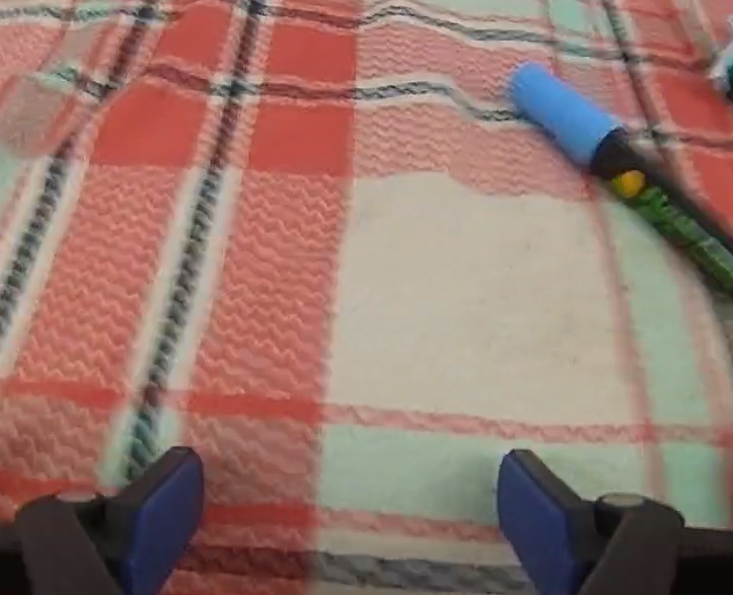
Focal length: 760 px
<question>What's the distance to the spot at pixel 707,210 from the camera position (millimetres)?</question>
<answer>about 210 mm</answer>
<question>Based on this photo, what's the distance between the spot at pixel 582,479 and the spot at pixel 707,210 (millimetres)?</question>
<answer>about 96 mm</answer>
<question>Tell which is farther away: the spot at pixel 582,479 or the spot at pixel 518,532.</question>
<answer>the spot at pixel 582,479</answer>
